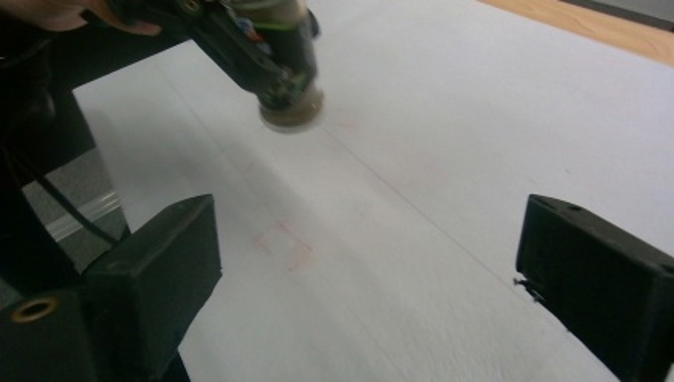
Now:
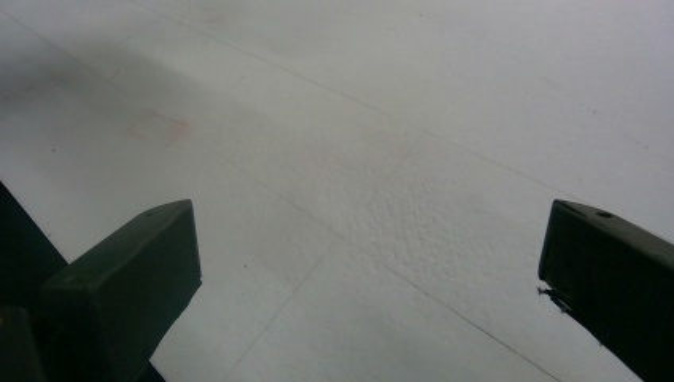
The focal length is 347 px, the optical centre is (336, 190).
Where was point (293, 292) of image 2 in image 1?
out of view
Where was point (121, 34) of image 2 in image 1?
[259, 121]
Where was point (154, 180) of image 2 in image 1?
[276, 308]
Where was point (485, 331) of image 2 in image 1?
out of view
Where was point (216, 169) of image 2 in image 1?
[337, 314]
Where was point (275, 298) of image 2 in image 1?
out of view
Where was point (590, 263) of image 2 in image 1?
on the gripper
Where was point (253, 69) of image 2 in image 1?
[381, 197]
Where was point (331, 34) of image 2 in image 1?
[465, 172]
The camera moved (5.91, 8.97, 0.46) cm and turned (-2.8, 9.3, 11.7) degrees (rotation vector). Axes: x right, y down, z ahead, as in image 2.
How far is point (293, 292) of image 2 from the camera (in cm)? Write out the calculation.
In image 1: out of view, so can't triangulate
Depth by eye ≈ 18.2 cm
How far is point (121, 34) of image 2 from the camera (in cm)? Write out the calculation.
In image 1: (259, 121)
Lens distortion: small
With the camera's turn undone = (259, 121) rotated by (2.8, -9.3, -11.7) degrees = (181, 123)
Parallax in y = 123 - 34 = 89 px
Pixels from centre = 123 - 190 = -67 px
Depth = (focal length * move down - pixels from centre * move ahead) / parallax = (347 * 8.97 - (-67) * 0.46) / 89 = (3112.59 - (-30.82)) / 89 = 3143.41 / 89 = 35.3 cm
